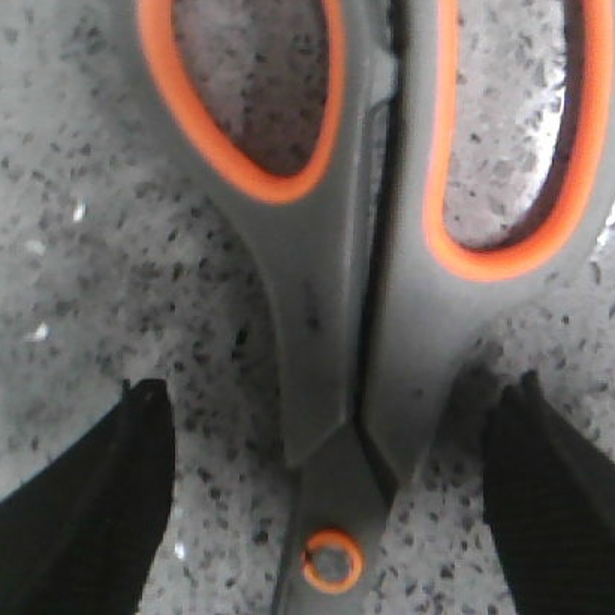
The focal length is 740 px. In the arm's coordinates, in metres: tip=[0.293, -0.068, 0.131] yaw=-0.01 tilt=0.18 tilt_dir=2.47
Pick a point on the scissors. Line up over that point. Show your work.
Scissors: pixel (374, 331)
Going straight down, the gripper lands at: (336, 419)
Offset right in the image ~ 0.006 m
Offset up in the image ~ 0.015 m
Image right, in the arm's axes = (cos(yaw), sin(yaw)) = (cos(-0.01), sin(-0.01)) = (1.000, -0.010)
Image up, in the arm's axes = (-sin(yaw), cos(yaw)) = (0.010, 1.000)
Move = offset right * image right + offset up * image up = 0.006 * (1.000, -0.010) + 0.015 * (0.010, 1.000) = (0.006, 0.015) m
Target = tip + move = (0.293, -0.068) + (0.006, 0.015) = (0.299, -0.053) m
Length of the move = sqrt(0.006**2 + 0.015**2) = 0.016 m
Lined up before moving (within 0.02 m)? 0.016 < 0.02, so yes
